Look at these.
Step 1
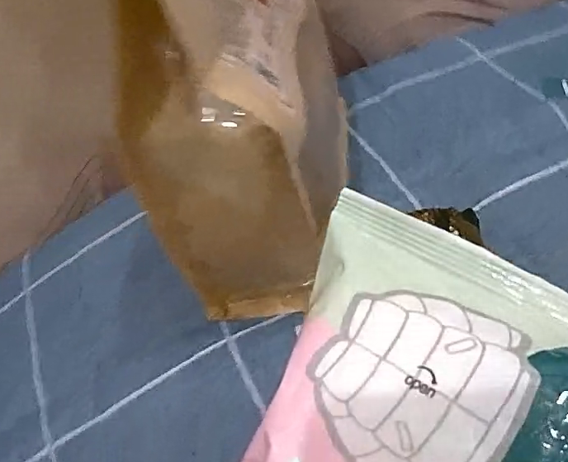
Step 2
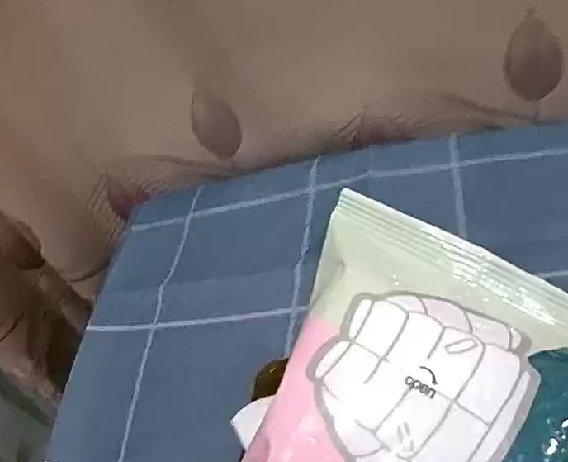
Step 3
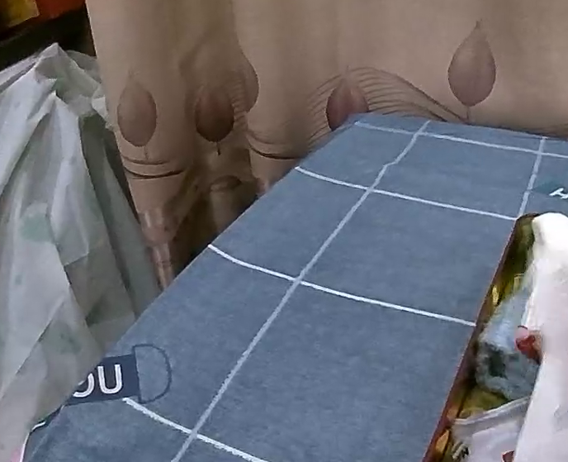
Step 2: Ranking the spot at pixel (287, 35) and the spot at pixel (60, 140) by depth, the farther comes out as the spot at pixel (60, 140).
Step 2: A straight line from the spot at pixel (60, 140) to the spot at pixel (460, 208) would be thirty-nine centimetres long.
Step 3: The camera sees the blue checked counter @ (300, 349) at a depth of twenty-eight centimetres.
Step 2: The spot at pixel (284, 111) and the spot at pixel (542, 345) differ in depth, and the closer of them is the spot at pixel (542, 345).
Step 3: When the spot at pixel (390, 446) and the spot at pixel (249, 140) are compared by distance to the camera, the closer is the spot at pixel (390, 446).
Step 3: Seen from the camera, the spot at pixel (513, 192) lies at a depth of thirty-nine centimetres.
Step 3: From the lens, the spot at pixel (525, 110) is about forty-seven centimetres away.
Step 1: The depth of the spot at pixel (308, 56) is twenty-five centimetres.
